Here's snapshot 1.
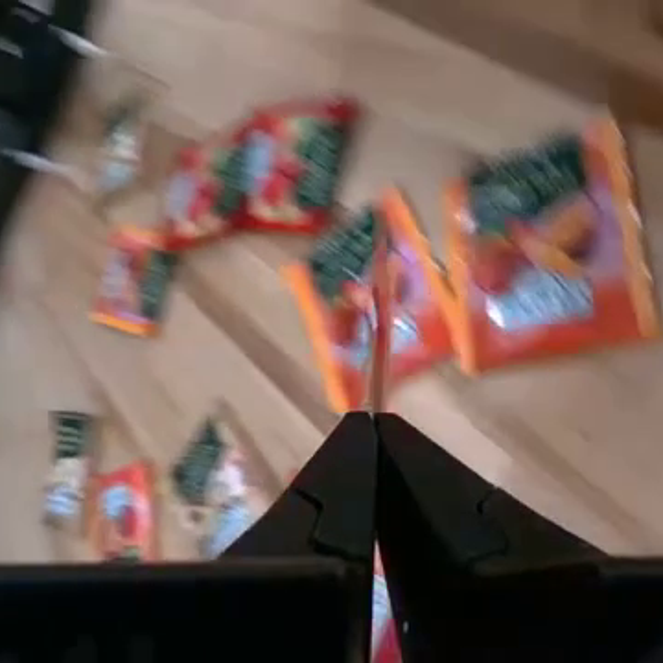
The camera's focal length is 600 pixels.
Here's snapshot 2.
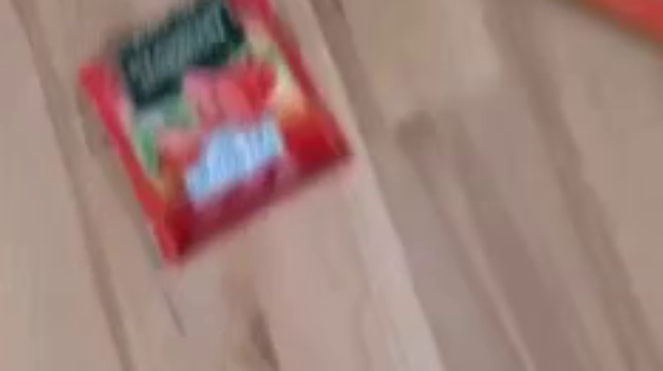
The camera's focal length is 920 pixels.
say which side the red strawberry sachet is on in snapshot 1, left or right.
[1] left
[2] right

[2] right

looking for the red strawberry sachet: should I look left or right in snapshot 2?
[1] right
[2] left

[2] left

